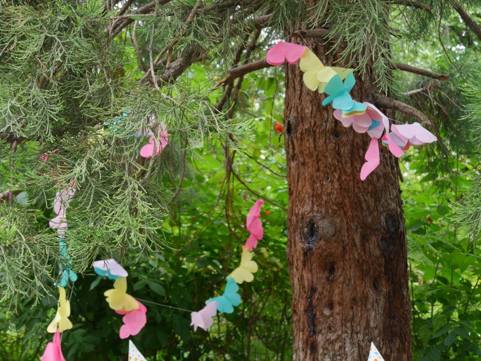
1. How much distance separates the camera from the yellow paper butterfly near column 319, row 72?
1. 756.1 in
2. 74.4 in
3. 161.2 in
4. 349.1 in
2. 74.4 in
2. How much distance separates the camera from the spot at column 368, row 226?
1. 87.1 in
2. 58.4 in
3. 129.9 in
1. 87.1 in
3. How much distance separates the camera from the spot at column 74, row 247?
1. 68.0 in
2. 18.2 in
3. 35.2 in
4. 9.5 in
1. 68.0 in
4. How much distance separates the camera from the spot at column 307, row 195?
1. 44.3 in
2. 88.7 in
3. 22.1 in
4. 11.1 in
2. 88.7 in
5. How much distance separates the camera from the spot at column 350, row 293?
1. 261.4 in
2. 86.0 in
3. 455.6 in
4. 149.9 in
2. 86.0 in
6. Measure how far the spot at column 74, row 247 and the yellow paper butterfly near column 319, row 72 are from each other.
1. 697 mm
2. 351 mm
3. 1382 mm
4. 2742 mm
1. 697 mm
